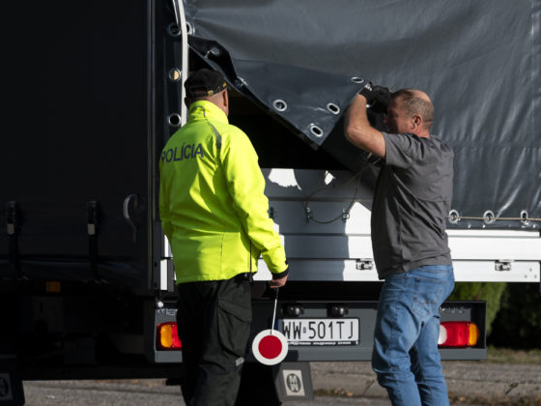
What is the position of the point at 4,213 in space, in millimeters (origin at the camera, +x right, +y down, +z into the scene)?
(-1362, 52, 12465)

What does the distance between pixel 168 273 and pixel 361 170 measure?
1085 millimetres

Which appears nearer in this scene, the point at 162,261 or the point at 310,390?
the point at 162,261

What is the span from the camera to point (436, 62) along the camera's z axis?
1161 centimetres

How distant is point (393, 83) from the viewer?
11478 millimetres

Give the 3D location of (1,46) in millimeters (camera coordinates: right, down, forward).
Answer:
(-1368, -793, 12379)

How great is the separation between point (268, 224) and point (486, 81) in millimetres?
2371

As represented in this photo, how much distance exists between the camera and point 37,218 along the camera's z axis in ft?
39.6

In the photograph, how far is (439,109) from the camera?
11549 mm

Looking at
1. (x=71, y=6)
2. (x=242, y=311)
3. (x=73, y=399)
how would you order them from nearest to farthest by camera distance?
(x=242, y=311), (x=71, y=6), (x=73, y=399)

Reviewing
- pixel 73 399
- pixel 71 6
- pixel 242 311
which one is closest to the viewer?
pixel 242 311

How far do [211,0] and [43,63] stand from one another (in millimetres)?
1296

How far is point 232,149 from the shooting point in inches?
381

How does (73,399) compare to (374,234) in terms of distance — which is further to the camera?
(73,399)

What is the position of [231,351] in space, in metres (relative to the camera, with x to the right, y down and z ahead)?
(-0.16, 0.59, 9.72)

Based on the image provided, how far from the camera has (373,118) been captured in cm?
1124

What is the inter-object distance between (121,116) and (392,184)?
1.35 metres

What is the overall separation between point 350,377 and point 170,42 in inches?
305

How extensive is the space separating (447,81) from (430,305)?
58.1 inches

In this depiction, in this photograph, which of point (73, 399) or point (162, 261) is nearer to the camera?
point (162, 261)

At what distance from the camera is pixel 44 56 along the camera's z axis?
1191 cm

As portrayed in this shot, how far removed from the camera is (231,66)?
10726mm

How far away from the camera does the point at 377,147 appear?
10.2 meters
